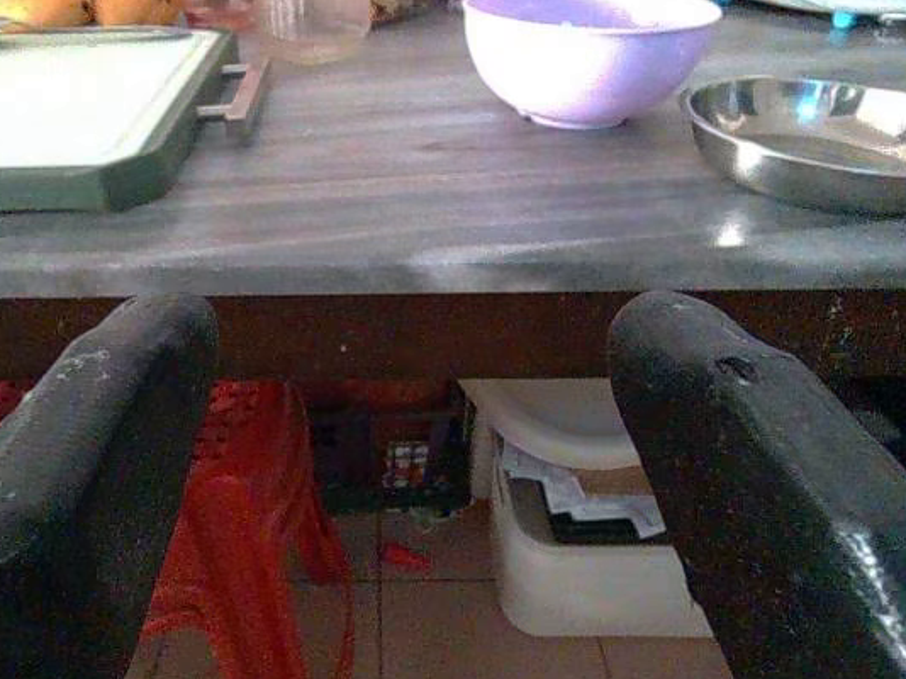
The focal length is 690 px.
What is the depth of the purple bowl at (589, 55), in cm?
36.1
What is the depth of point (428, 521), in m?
1.019
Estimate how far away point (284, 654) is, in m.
0.611
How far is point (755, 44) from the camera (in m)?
0.567
